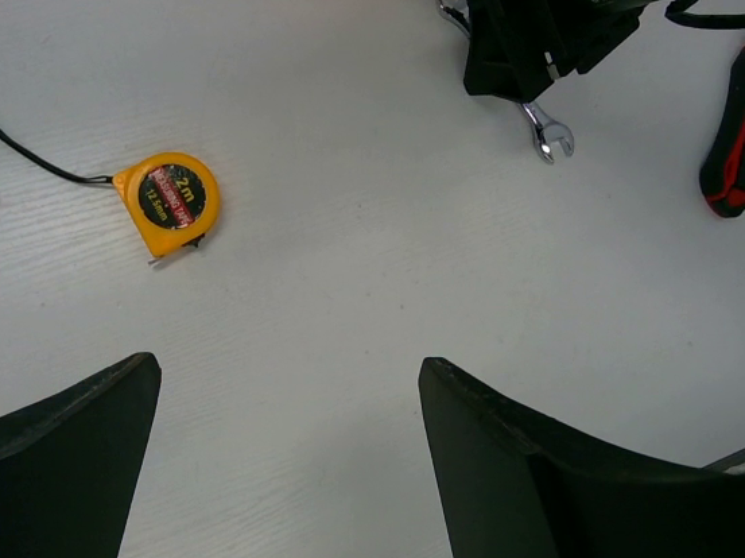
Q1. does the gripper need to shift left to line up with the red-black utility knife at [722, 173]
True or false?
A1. false

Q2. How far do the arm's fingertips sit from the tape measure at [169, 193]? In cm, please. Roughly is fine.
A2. 20

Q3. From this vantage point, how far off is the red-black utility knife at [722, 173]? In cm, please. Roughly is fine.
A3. 39

